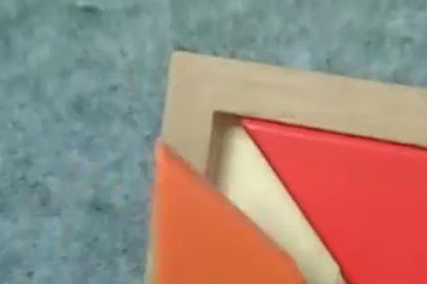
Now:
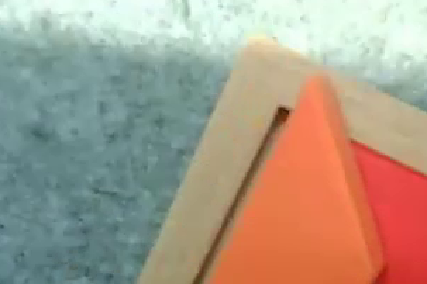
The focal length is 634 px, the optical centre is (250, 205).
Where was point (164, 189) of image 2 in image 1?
hidden
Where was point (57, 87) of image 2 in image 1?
[103, 155]
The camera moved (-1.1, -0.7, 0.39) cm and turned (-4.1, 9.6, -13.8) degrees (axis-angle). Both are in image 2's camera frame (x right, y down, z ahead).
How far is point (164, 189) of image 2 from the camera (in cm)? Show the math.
Same point in image 1: hidden, so can't triangulate
Depth by eye ≈ 12.4 cm
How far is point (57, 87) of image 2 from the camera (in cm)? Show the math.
Same point in image 1: (103, 155)
Lens distortion: small
Corrected for the turn = (103, 155) rotated by (4.1, -9.6, 13.8) degrees = (8, 56)
Shift in x = 8 - 57 = -49 px
Pixels from centre = 8 - 250 = -242 px
Depth = (focal length × move right - pixels from centre × move ahead) / shift = (634 × (-1.1) - (-242) × 0.39) / (-49) = (-697.4 - (-94.38)) / (-49) = -603.02 / (-49) = 12.3 cm
